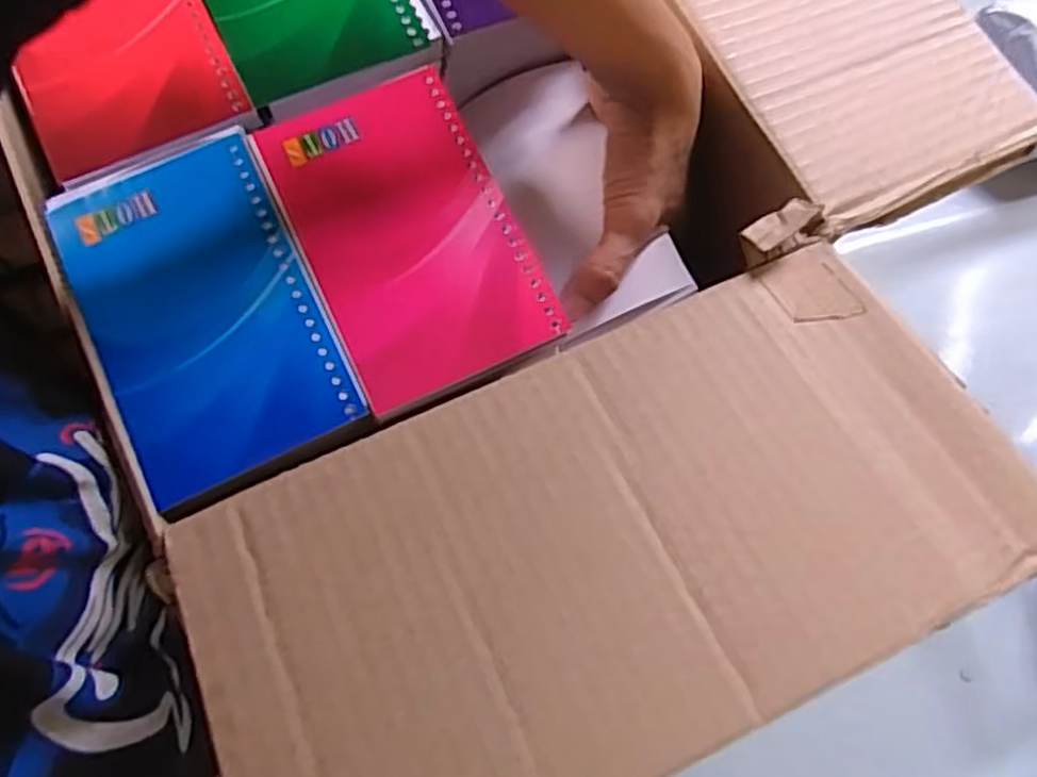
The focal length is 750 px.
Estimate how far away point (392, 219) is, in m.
0.295
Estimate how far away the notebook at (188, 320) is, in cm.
28.6
